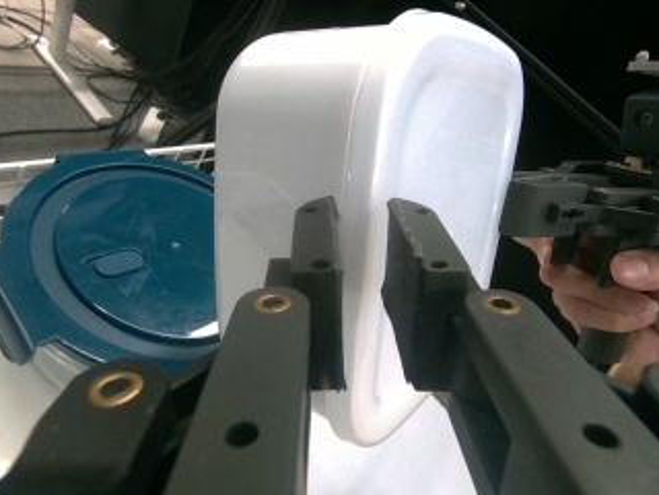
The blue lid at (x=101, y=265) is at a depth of 7.8 in.
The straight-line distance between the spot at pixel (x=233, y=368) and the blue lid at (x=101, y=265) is 6.4 in.
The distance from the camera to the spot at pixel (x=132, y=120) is 65.3 in.
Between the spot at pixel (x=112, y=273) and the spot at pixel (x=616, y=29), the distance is 46.5 in.
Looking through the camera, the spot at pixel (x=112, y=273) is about 7.8 in away.
